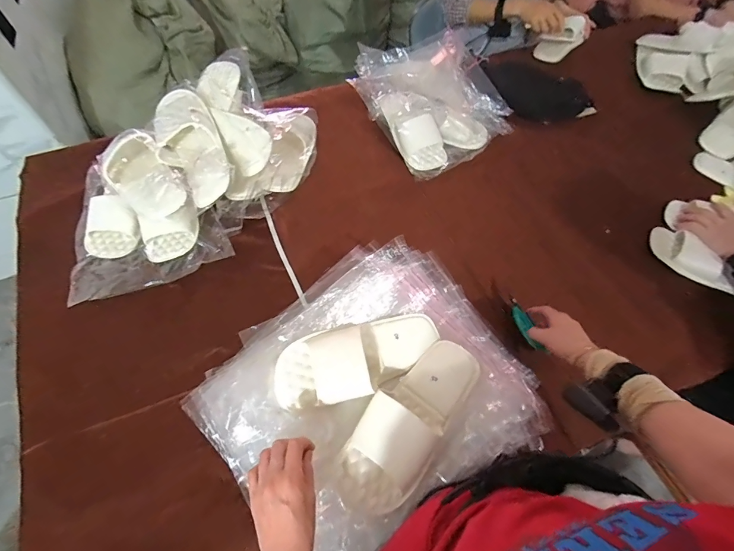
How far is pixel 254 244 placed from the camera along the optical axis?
685 mm

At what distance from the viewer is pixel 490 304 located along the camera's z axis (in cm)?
66.2

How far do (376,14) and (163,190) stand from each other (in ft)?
4.90

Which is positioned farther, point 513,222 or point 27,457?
point 513,222

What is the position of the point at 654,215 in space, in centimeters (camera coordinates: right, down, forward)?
(66.2, -13.8, 82.1)

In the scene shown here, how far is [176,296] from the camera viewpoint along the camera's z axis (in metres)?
0.62

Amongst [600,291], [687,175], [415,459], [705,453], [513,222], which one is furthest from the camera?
[687,175]

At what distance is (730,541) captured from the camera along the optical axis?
19.6cm

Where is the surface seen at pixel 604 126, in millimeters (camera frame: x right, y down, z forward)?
(616, -387, 922)

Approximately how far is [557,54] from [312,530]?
4.184 feet

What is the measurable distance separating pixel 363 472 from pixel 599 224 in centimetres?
68.5

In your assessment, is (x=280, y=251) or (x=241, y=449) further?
(x=280, y=251)

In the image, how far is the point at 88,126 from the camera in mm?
1340

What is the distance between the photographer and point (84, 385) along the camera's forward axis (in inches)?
21.68

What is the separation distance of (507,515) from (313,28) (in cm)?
182.1

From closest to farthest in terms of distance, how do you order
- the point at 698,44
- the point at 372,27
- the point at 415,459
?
1. the point at 415,459
2. the point at 698,44
3. the point at 372,27

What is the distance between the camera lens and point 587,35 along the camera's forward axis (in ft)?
3.52

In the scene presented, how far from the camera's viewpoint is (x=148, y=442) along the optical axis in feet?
1.75

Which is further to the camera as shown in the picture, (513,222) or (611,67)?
(611,67)

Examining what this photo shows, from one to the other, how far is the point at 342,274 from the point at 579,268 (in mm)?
467

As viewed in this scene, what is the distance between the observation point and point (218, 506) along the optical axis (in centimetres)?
50.0

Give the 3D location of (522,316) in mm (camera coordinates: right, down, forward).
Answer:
(273, 71, 624)

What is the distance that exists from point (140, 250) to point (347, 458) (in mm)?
528
